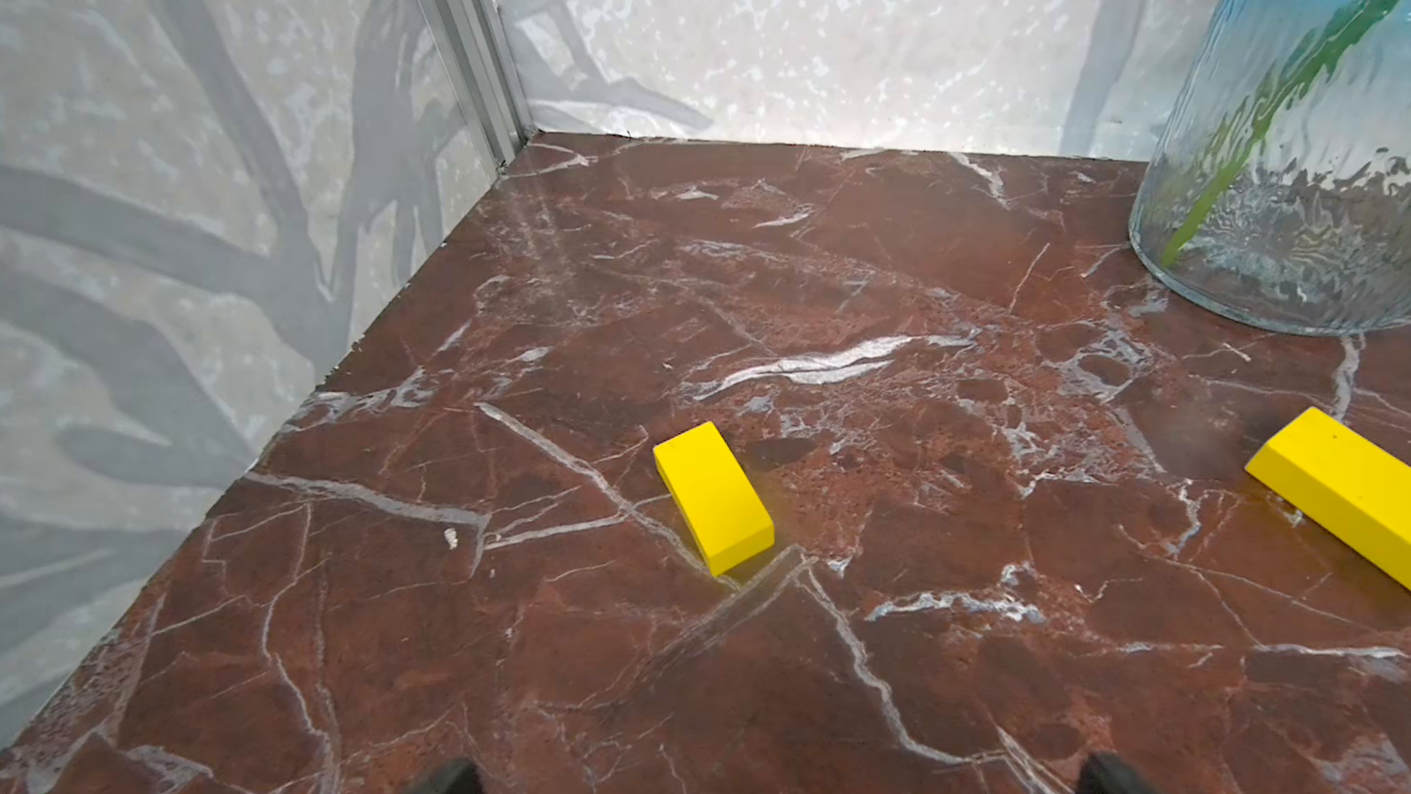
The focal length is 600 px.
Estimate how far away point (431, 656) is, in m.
0.188
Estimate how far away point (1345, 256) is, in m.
0.237
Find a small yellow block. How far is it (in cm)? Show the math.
Position in the image: (1368, 499)
Opposite edges: (1346, 542), (1404, 463)
Apparent size = sqrt((1404 - 1346)^2 + (542 - 463)^2) = 98 px
Physical size ≈ 3.3 cm
Distance = focal length * physical size / apparent size = 600 * 3.3 / 98 = 20.2 cm
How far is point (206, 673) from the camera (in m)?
0.187
